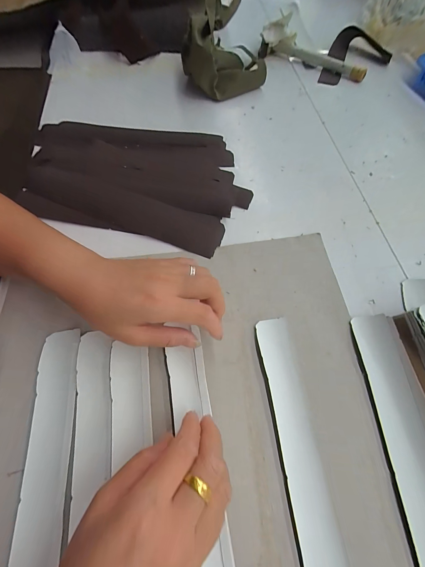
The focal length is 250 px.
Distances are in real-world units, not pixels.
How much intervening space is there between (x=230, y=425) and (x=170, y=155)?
1.151ft

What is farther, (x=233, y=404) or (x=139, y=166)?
(x=139, y=166)

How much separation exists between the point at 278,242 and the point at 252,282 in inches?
2.64

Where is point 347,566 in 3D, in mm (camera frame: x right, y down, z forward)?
(97, 203, 180)

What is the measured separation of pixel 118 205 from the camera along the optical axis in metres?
0.317

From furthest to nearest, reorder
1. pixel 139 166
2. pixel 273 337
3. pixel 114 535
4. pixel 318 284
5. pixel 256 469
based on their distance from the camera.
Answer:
pixel 139 166, pixel 318 284, pixel 273 337, pixel 256 469, pixel 114 535

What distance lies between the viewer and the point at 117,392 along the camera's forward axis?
0.752ft

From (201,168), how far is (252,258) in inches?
5.98

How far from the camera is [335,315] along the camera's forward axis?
26.4cm

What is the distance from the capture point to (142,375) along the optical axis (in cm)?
23.8

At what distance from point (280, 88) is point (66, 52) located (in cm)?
40.3

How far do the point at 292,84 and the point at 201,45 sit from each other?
177 mm

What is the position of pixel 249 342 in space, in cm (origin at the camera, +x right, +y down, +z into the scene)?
(3.8, 6.0, 25.4)

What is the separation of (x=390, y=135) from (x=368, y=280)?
0.253 m

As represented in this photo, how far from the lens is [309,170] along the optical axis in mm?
352

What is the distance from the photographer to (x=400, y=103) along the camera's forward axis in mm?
400

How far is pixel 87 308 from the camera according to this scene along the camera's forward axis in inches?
7.81

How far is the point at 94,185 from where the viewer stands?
1.074 ft

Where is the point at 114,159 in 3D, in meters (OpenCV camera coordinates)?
(-0.142, -0.179, 0.361)

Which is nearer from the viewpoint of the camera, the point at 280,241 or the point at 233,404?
the point at 233,404

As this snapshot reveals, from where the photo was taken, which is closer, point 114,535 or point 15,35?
point 114,535

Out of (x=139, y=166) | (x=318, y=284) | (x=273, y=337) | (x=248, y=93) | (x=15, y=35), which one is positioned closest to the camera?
(x=273, y=337)

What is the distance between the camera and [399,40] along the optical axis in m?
0.443
